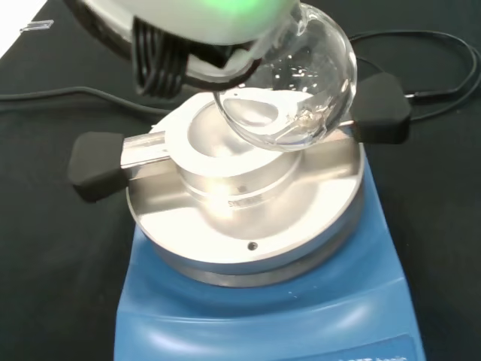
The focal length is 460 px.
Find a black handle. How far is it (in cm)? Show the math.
Location: (98, 177)
Endpoints: (69, 169), (120, 164)
Span in pixels = sqrt((120 - 69)^2 + (169 - 164)^2) = 51 px
True span: about 2.8 cm
Distance = focal length * true span / span in pixels = 460 * 2.8 / 51 = 25.3 cm
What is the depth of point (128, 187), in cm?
27.4
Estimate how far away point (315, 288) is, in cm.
24.8
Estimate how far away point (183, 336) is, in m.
0.241
